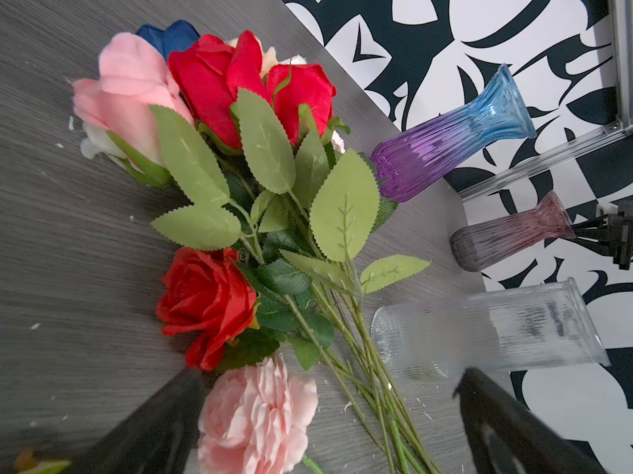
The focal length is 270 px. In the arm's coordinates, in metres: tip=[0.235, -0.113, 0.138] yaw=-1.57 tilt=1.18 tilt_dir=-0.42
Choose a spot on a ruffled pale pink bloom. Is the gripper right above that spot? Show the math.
Ruffled pale pink bloom: pixel (257, 418)
Going straight down, the gripper lands at: (181, 396)
Offset right in the picture ≈ 0.023 m
Offset up in the picture ≈ -0.011 m
Picture right, in the arm's axes = (cos(yaw), sin(yaw)) = (cos(-1.57), sin(-1.57)) = (0.001, -1.000)
Picture up, in the arm's axes = (-sin(yaw), cos(yaw)) = (1.000, 0.001)
Move = offset right × picture right + offset up × picture up = 0.023 × (0.001, -1.000) + (-0.011) × (1.000, 0.001) = (-0.011, -0.023) m
Target = tip + move = (0.235, -0.113) + (-0.011, -0.023) = (0.224, -0.136) m
Distance to move = √((-0.011)² + (-0.023)²) = 0.025 m
Lined up (within 0.02 m)? 0.025 ≥ 0.02, so no
